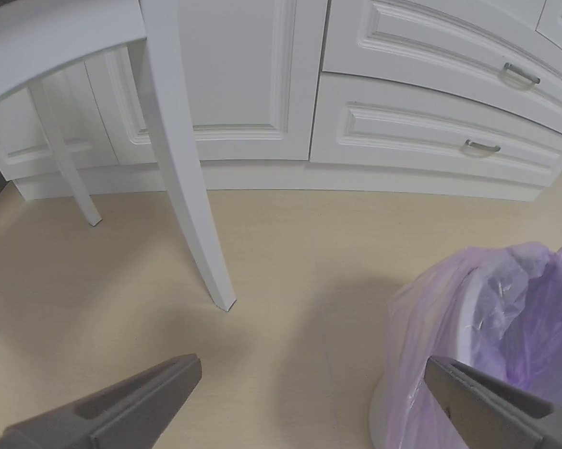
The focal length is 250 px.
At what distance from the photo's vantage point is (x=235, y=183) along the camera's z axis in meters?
0.553

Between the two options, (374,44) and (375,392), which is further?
(374,44)

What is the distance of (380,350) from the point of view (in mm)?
327

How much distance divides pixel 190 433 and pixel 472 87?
726 mm

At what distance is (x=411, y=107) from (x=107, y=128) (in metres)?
0.581

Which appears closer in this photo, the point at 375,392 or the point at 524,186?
the point at 375,392

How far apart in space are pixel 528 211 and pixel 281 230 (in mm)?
789

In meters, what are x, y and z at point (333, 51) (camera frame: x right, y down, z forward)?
(0.076, -0.275, 0.343)

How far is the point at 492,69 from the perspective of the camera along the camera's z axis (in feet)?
1.055

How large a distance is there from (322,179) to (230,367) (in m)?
0.414

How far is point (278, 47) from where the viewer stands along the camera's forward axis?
342 mm

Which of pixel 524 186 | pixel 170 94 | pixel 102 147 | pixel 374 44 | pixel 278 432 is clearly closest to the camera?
pixel 170 94

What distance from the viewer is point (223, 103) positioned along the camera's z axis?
1.349ft

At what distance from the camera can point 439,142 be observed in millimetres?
457

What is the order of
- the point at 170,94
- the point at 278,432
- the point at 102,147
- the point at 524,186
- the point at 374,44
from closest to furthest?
the point at 170,94, the point at 278,432, the point at 374,44, the point at 102,147, the point at 524,186

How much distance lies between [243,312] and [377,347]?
21.3 centimetres

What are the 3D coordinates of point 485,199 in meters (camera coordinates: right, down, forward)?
(0.597, -0.083, 0.586)

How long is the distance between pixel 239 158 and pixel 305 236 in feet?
0.669

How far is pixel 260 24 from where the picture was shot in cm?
31.6

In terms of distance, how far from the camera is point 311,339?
1.122 feet

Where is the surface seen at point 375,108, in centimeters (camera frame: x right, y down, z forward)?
(17.0, -21.7, 41.6)

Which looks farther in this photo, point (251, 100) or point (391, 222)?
point (391, 222)

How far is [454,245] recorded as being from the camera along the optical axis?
1.535ft
